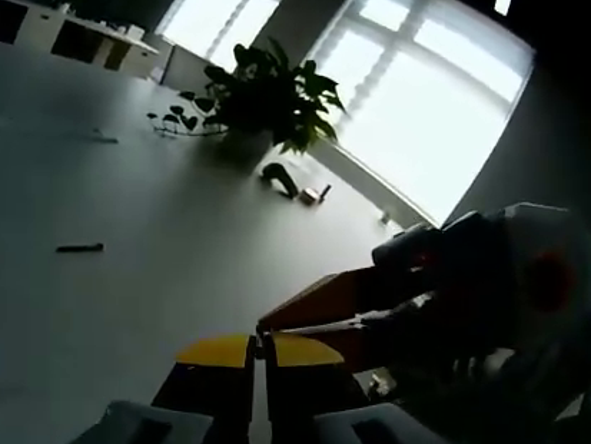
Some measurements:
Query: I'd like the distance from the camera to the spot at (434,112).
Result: 217.4 cm
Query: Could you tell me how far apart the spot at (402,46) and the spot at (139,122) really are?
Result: 240.4 cm
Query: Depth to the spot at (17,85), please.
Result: 35.9 cm
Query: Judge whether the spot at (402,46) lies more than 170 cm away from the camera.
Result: Yes
